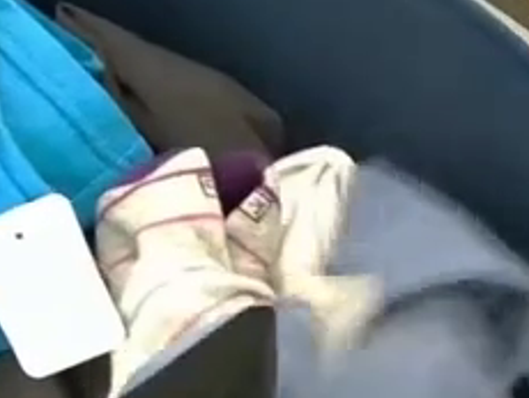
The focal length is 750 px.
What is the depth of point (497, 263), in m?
0.221
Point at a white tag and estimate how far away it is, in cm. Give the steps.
Pixel: (28, 254)
Edge pixels: (8, 213), (75, 364)
Size in pixels = √((75 − 8)² + (364 − 213)²) = 165 px
Actual size ≈ 5.0 cm
Depth = focal length × actual size / size in pixels = 750 × 5.0 / 165 = 22.7 cm
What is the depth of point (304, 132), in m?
0.337
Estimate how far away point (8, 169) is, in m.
0.219
